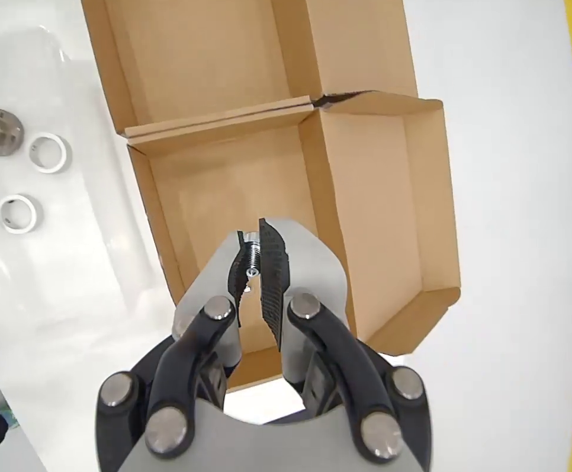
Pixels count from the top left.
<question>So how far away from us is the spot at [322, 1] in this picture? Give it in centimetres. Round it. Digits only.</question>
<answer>33</answer>
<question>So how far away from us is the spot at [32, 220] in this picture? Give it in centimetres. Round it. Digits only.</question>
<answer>33</answer>
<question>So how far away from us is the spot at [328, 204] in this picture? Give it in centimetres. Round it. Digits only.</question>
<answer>36</answer>
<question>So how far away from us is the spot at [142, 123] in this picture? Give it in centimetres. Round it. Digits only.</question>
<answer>35</answer>
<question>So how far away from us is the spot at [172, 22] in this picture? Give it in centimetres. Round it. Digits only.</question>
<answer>34</answer>
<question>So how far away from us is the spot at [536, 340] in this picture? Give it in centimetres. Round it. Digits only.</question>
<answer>88</answer>
